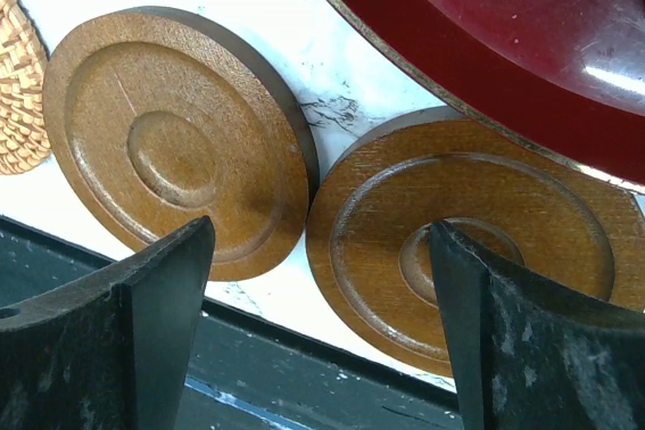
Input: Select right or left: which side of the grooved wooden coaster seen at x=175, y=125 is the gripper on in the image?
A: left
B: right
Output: B
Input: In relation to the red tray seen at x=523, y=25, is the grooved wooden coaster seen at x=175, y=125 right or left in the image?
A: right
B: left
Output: B
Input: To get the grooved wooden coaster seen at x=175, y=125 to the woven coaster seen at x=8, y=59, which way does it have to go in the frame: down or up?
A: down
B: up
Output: B
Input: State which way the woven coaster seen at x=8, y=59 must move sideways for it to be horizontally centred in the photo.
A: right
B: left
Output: A
